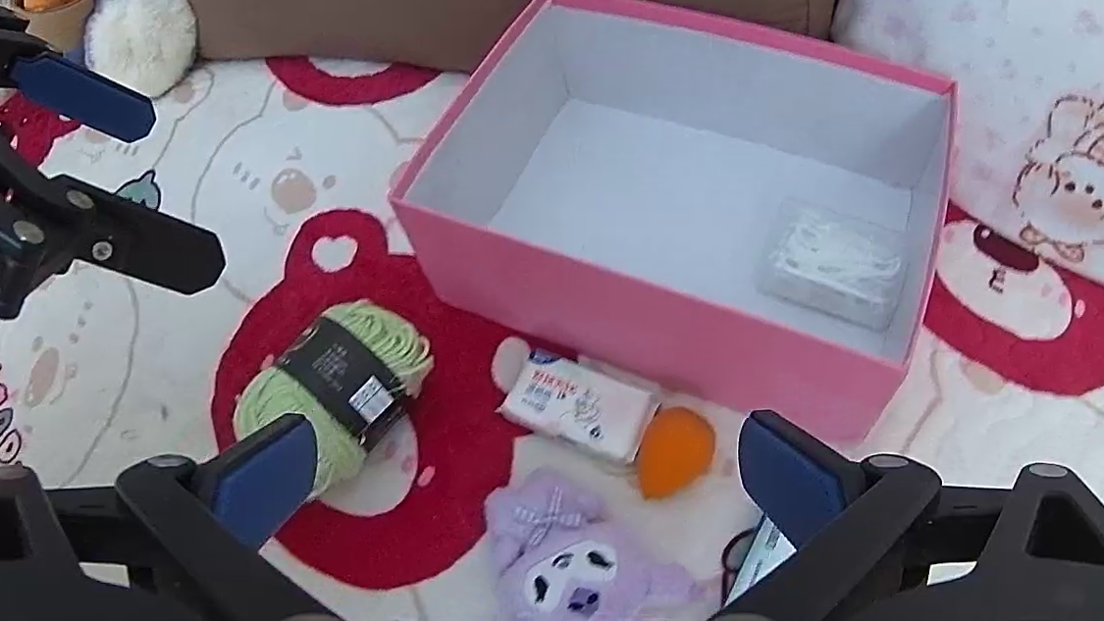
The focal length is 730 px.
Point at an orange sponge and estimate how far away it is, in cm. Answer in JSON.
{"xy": [676, 447], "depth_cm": 37.2}
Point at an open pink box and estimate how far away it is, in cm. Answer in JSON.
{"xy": [632, 325], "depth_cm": 37.4}
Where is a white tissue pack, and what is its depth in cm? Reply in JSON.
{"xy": [578, 398], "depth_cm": 41.0}
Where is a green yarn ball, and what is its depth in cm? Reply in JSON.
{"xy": [338, 384], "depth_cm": 38.4}
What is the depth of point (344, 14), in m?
0.58
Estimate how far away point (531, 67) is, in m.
0.50
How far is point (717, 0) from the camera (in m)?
0.44
